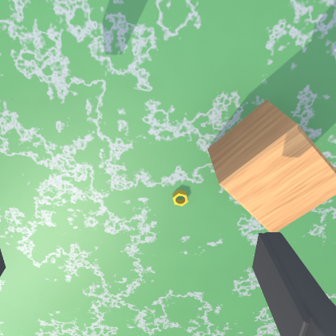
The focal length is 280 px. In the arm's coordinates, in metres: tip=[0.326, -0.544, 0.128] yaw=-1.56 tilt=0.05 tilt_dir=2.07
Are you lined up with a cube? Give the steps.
Cube: at (273, 168)
Going straight down, the gripper lands at: (143, 154)
Gap right in the image: about 0.066 m
Gap up in the image: about 0.016 m (measured parallel to the ground, though from here the point appears below the landing spot)
Image right, in the arm's axes = (cos(yaw), sin(yaw)) = (cos(-1.56), sin(-1.56)) = (0.011, -1.000)
Image up, in the arm's axes = (-sin(yaw), cos(yaw)) = (1.000, 0.011)
Move = gap right * image right + gap up * image up = 0.066 * (0.011, -1.000) + 0.016 * (1.000, 0.011) = (0.017, -0.066) m
Goal = tip + move = (0.326, -0.544) + (0.017, -0.066) = (0.343, -0.610) m
Length of the move = sqrt(0.017^2 + (-0.066)^2) = 0.068 m
Lined up (within 0.02 m)? 0.068 >= 0.02, so no
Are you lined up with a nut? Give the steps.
Nut: at (180, 201)
Going straight down, the gripper lands at: (143, 154)
Gap right in the image: about 0.026 m
Gap up in the image: about -0.035 m
Image right, in the arm's axes = (cos(yaw), sin(yaw)) = (cos(-1.56), sin(-1.56)) = (0.011, -1.000)
Image up, in the arm's axes = (-sin(yaw), cos(yaw)) = (1.000, 0.011)
Move = gap right * image right + gap up * image up = 0.026 * (0.011, -1.000) + (-0.035) * (1.000, 0.011) = (-0.035, -0.026) m
Goal = tip + move = (0.326, -0.544) + (-0.035, -0.026) = (0.291, -0.570) m
Length of the move = sqrt((-0.035)^2 + (-0.026)^2) = 0.044 m
Lined up (within 0.02 m)? 0.044 >= 0.02, so no
